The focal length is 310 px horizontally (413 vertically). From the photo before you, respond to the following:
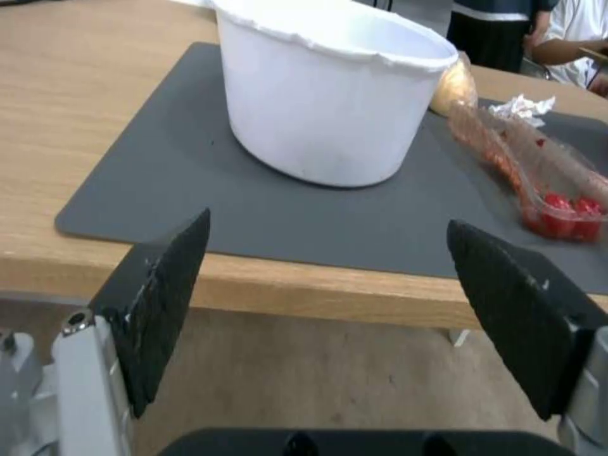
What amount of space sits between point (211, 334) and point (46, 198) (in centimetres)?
91.0

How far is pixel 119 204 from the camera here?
0.713 ft

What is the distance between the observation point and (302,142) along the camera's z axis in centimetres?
25.1

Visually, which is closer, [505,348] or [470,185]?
[505,348]

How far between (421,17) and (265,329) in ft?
8.610

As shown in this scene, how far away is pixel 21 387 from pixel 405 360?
1187 mm

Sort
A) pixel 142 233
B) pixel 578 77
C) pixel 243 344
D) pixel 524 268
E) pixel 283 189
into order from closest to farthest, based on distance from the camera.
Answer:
pixel 524 268
pixel 142 233
pixel 283 189
pixel 243 344
pixel 578 77

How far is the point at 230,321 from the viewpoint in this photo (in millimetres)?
1116

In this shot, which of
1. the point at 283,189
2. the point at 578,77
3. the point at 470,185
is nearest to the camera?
the point at 283,189

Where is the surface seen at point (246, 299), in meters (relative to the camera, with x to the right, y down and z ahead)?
(-0.037, 0.034, 0.201)

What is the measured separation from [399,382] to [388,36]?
3.058 ft

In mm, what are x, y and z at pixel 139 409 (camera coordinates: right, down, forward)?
(-43, 35, 80)

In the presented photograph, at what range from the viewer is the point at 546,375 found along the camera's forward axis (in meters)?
0.078

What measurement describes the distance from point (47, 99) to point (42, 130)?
0.178ft

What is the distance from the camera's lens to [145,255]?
0.305 ft

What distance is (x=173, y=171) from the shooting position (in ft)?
0.833

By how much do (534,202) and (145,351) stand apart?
308 mm

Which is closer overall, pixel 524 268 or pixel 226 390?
pixel 524 268

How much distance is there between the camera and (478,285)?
10.4 cm

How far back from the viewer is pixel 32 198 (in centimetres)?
21.1

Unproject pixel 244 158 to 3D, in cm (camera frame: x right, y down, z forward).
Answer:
(-5.4, -5.0, 28.5)

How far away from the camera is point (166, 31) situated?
1.728 feet

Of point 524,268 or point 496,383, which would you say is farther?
point 496,383
